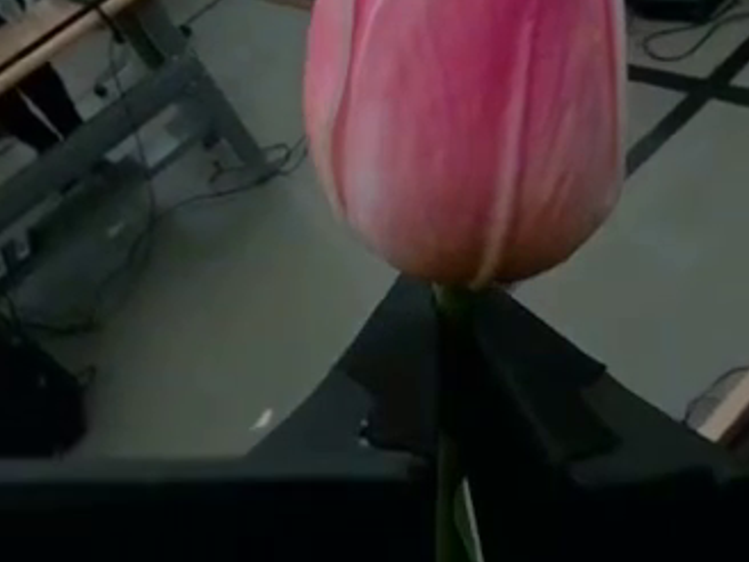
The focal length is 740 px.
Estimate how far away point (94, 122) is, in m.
2.442
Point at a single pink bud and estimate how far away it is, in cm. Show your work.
Pixel: (464, 44)
Opposite edges: (307, 47), (625, 54)
Size in pixels = sqrt((625 - 307)^2 + (54 - 47)^2) = 318 px
Actual size: about 3.8 cm
Depth = focal length * actual size / size in pixels = 740 * 3.8 / 318 = 8.8 cm
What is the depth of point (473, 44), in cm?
8.2
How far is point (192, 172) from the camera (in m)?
3.068
